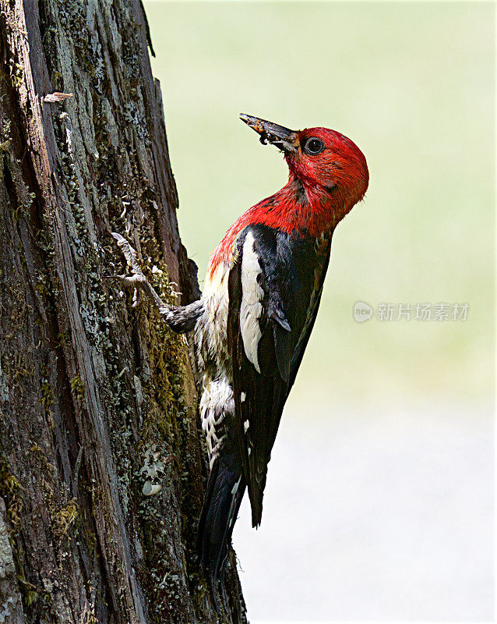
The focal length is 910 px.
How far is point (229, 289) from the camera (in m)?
0.365
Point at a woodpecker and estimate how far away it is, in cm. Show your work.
Pixel: (262, 317)
Edges: (211, 582), (312, 129)
Size in pixels = √((312 − 211)² + (582 − 129)²) = 464 px
Actual size ≈ 18.5 cm
Distance = focal length × actual size ÷ size in pixels = 910 × 18.5 ÷ 464 = 36.3 cm
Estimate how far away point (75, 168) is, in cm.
30.9
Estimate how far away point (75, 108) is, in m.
0.313
